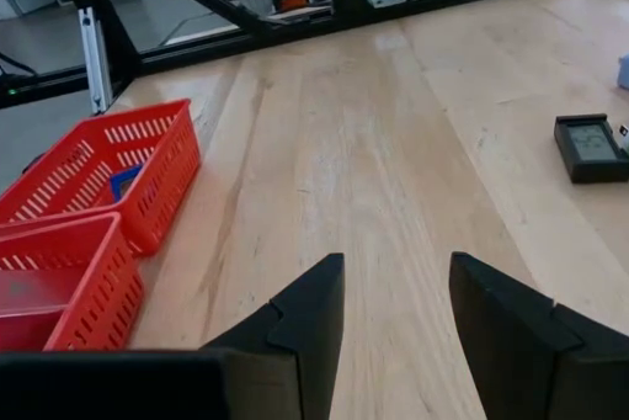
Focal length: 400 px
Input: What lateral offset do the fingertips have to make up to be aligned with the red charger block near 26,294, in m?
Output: 0.186 m left
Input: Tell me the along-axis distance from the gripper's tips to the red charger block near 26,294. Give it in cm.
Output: approx. 8.2 cm
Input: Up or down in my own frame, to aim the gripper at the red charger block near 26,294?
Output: down
